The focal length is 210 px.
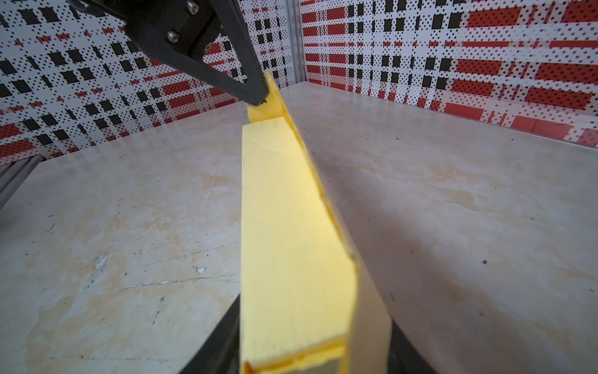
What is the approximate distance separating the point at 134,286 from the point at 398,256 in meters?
0.245

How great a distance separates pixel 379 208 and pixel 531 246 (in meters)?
0.125

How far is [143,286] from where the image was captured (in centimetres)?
19.5

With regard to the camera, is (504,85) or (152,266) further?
(504,85)

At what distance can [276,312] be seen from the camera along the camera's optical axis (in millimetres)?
63

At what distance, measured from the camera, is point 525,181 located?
0.237m

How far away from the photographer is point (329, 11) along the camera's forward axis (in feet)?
1.904

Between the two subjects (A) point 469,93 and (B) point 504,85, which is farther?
(A) point 469,93

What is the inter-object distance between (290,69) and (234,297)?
73.8cm

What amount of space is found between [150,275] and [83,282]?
6.9 centimetres

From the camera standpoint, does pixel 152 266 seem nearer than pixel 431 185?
Yes

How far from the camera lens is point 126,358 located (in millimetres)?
152

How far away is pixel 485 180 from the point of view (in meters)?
0.246

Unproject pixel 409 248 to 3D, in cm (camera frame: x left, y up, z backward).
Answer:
(-9.7, -5.7, -19.1)

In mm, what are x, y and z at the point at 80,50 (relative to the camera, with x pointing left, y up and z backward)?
(490, 272, -461)

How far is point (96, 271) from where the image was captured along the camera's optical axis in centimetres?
21.4

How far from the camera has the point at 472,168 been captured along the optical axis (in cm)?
26.6

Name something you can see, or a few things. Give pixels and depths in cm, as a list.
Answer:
- paper box (284, 226): 8.7 cm
